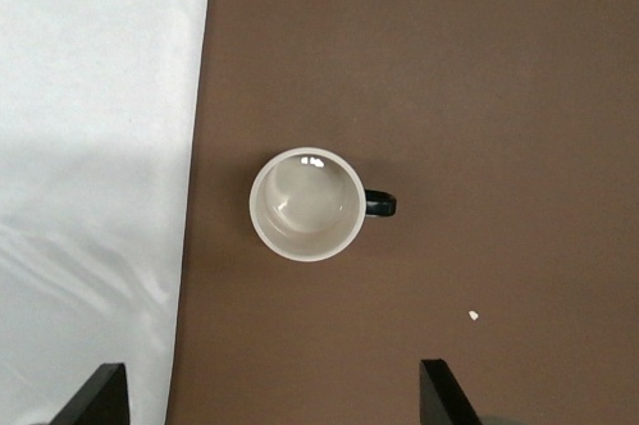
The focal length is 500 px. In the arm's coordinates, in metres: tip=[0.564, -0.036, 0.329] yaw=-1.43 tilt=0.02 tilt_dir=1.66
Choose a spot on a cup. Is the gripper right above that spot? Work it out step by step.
Cup: pixel (311, 204)
Going straight down, the gripper lands at: (300, 210)
Error right in the picture ~ 0.012 m
Error up in the picture ~ 0.006 m
Picture right, in the arm's axes = (cos(yaw), sin(yaw)) = (cos(-1.43), sin(-1.43)) = (0.140, -0.990)
Picture up, in the arm's axes = (-sin(yaw), cos(yaw)) = (0.990, 0.140)
Move = error right * picture right + error up * picture up = 0.012 * (0.140, -0.990) + 0.006 * (0.990, 0.140) = (0.008, -0.011) m
Goal = tip + move = (0.564, -0.036) + (0.008, -0.011) = (0.572, -0.047) m
Length of the move = sqrt(0.008**2 + (-0.011)**2) = 0.014 m
Lined up (within 0.02 m)? 0.014 < 0.02, so yes
